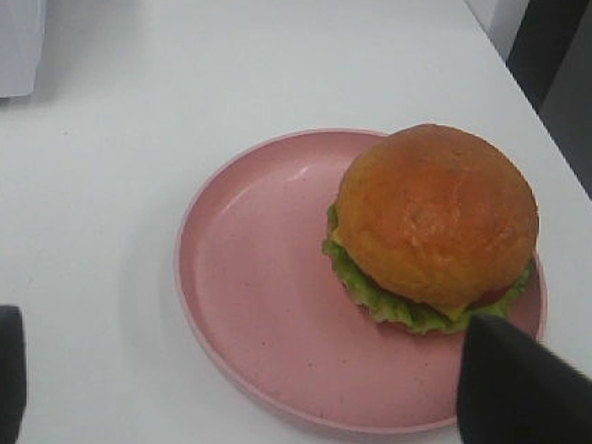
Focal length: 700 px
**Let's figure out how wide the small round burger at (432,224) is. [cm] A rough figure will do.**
approx. 10cm

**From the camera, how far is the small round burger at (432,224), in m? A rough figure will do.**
approx. 0.31m

